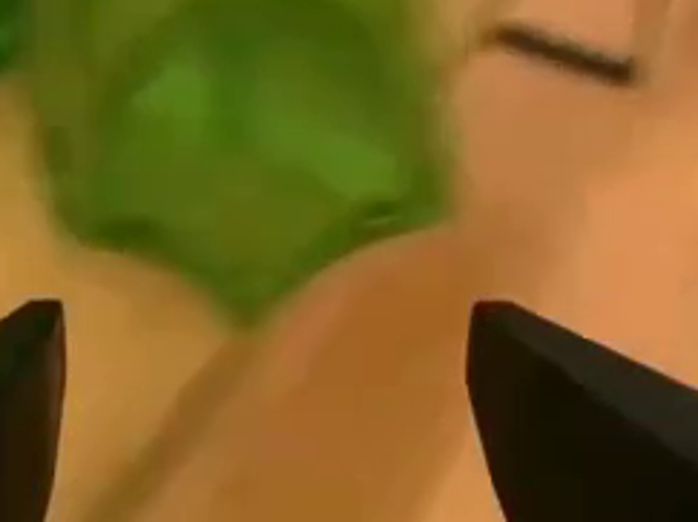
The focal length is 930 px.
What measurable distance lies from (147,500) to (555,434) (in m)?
0.198

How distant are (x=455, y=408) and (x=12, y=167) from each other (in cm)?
16.6

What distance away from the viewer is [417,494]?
0.267 m

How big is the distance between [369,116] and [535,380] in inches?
2.73

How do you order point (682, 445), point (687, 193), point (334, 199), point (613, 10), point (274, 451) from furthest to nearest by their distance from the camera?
point (613, 10)
point (687, 193)
point (274, 451)
point (334, 199)
point (682, 445)

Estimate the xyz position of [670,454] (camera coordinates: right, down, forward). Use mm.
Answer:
(23, 14, 76)

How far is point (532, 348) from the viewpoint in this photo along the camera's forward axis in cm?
9.6

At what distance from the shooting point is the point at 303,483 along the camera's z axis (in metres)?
0.269

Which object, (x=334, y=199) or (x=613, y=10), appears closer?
(x=334, y=199)

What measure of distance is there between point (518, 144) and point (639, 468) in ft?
0.843

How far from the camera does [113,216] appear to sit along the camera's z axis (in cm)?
15.2

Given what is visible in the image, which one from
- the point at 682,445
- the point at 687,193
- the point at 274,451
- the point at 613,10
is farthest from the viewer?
the point at 613,10

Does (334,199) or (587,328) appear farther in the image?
(587,328)

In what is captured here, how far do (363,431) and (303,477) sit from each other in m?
0.022

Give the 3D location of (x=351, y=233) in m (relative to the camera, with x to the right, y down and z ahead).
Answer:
(0.000, -0.005, 0.158)

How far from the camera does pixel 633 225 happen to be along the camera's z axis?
31.0 centimetres

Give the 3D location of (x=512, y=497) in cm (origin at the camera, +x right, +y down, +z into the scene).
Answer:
(1.6, 2.4, 10.2)

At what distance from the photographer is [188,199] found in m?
0.153

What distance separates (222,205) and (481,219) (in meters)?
0.171

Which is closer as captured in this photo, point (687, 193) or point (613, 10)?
point (687, 193)

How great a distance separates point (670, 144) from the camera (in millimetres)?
325

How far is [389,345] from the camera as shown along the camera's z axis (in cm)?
29.1

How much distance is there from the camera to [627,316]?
293mm
